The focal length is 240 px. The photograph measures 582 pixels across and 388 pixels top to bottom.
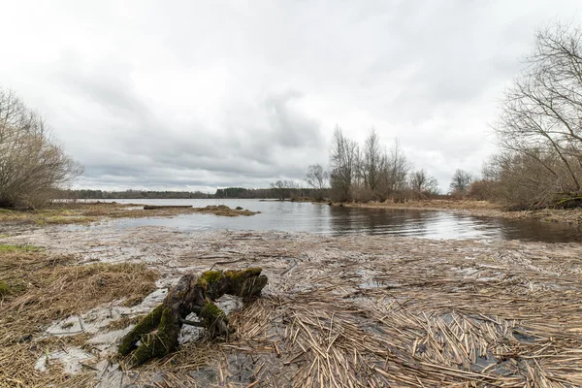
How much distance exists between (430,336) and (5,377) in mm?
4493

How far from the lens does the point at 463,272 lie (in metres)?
5.65

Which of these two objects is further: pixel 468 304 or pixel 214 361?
pixel 468 304

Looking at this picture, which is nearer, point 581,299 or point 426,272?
point 581,299

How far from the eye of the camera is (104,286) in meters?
4.62

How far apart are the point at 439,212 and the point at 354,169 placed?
3369 cm

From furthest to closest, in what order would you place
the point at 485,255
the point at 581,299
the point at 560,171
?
1. the point at 560,171
2. the point at 485,255
3. the point at 581,299

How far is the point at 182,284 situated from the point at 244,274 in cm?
127

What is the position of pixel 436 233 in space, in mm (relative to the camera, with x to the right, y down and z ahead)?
(7733, 2095, 12703)

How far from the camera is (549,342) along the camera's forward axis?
8.89 ft

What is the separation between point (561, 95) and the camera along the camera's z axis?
51.2ft

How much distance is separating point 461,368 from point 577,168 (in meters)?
26.4

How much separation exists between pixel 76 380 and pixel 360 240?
32.8 feet

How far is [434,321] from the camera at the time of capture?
3352 millimetres

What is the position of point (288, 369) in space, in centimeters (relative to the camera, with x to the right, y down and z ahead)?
(-3, 183, 249)

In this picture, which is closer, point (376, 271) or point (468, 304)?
point (468, 304)

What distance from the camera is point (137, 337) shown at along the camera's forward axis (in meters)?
2.77

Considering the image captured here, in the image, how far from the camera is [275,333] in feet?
10.4

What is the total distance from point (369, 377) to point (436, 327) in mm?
1476

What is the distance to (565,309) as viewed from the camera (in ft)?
11.5

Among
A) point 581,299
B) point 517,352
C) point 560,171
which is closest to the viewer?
point 517,352

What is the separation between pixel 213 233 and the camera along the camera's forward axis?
45.5 ft

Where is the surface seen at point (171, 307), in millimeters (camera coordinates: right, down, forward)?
(-1439, 1369, 2861)
